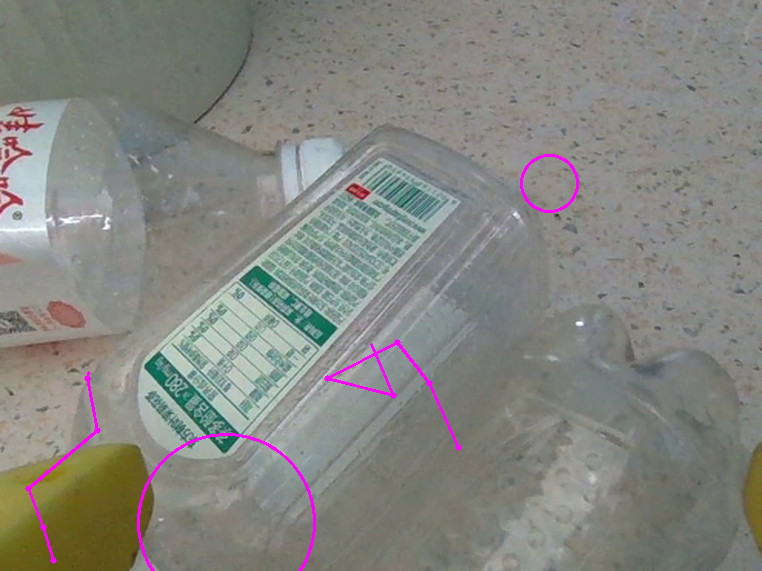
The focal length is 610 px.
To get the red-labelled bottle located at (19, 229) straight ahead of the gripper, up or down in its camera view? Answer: Up
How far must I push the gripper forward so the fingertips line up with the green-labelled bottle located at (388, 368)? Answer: About 2.7 cm
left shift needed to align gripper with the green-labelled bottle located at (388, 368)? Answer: Yes
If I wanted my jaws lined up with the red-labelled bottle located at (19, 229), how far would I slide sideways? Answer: Left by 10.1 cm
